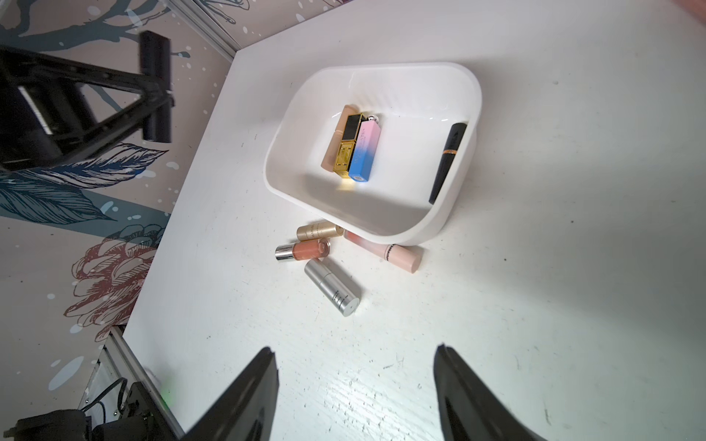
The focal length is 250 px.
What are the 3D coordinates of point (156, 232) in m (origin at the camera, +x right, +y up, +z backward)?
(-0.488, -0.034, -0.614)

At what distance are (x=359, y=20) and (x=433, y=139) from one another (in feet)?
0.925

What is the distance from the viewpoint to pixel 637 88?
198mm

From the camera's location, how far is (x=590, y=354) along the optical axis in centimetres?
17.0

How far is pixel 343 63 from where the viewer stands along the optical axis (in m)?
0.406

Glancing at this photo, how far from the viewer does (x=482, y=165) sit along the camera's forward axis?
0.243m

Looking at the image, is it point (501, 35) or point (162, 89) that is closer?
point (162, 89)

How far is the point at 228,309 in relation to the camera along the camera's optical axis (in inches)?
14.92

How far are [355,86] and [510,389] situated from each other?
326mm

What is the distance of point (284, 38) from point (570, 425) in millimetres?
682

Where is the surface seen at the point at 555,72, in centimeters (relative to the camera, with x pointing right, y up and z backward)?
(19.0, 12.8, -23.3)

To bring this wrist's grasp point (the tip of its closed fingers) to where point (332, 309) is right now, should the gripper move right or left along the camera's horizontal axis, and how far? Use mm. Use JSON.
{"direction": "left", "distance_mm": 24}

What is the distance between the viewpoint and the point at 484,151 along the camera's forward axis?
0.806 feet

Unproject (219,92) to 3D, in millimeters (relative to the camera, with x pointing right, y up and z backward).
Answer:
(-372, 326, -688)

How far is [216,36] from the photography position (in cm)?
65.1

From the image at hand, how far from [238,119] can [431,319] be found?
0.530m

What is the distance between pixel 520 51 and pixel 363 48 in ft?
0.735

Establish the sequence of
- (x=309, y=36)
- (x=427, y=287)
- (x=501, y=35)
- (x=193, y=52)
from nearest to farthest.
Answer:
(x=427, y=287) → (x=501, y=35) → (x=309, y=36) → (x=193, y=52)

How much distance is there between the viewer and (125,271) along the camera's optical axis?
0.577 metres

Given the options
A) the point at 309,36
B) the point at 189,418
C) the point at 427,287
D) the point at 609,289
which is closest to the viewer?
the point at 609,289

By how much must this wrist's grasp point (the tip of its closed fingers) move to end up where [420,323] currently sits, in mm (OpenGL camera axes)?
(63, -41, -137)

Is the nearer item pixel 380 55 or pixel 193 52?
pixel 380 55

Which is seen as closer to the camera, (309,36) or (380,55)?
(380,55)

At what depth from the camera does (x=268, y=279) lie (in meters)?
0.352

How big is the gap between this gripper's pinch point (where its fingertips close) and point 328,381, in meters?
0.203

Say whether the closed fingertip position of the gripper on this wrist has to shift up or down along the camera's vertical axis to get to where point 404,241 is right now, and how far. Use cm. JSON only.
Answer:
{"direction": "up", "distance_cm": 3.3}

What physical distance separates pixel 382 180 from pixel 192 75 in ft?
2.091
